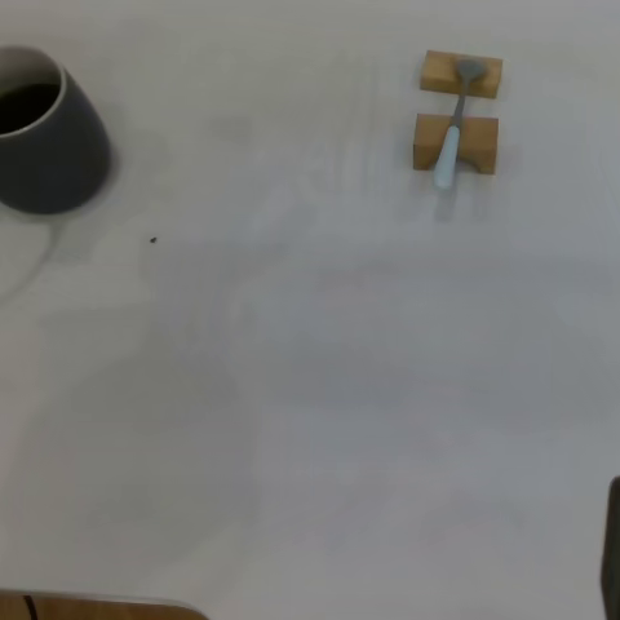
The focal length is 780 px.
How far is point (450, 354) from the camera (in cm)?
51.0
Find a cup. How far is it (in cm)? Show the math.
Position in the image: (48, 150)
Edges: (54, 61), (54, 213)
Apparent size = 213 - 61 = 152 px
Physical size ≈ 10.2 cm
Depth = focal length · physical size / apparent size = 780 · 10.2 / 152 = 52.3 cm
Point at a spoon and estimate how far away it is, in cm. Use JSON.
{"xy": [448, 146], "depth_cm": 56.2}
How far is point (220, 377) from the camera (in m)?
0.504
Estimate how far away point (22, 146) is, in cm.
49.8
